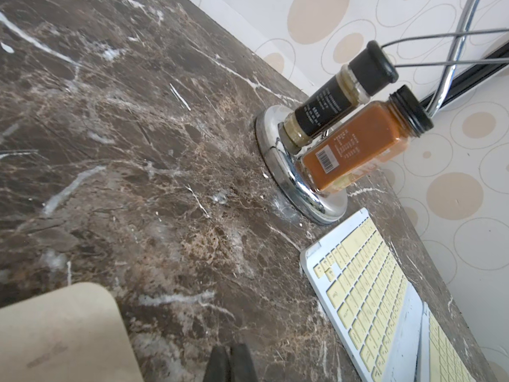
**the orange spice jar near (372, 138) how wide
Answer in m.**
I'd estimate 0.045 meters.

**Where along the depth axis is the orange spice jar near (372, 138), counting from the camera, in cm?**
24.7 centimeters from the camera.

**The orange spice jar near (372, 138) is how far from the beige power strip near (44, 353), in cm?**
It comes to 25.8 centimeters.

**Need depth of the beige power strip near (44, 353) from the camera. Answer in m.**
That's 0.078 meters.

